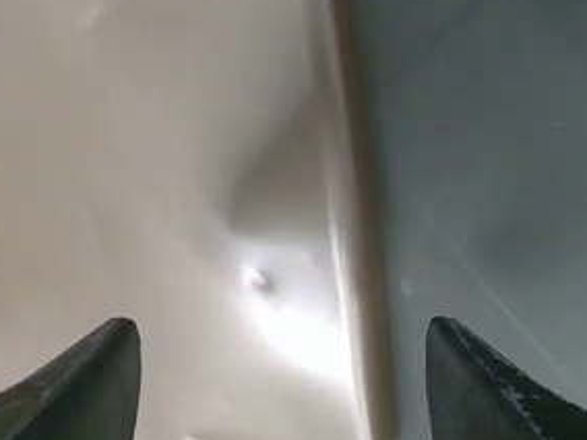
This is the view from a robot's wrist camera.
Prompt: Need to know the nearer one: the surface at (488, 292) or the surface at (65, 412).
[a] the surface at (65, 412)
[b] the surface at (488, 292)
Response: a

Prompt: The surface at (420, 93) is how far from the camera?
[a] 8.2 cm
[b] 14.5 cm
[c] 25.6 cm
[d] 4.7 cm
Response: b

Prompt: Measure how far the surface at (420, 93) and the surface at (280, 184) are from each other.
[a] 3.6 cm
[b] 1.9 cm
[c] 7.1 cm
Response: a

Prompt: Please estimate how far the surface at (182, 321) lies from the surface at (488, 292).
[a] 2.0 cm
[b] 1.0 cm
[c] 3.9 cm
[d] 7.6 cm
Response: d

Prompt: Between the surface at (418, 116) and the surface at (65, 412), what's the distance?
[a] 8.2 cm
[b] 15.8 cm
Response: a

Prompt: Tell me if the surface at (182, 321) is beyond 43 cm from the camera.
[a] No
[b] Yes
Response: a

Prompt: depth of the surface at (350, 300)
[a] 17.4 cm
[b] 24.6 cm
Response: a

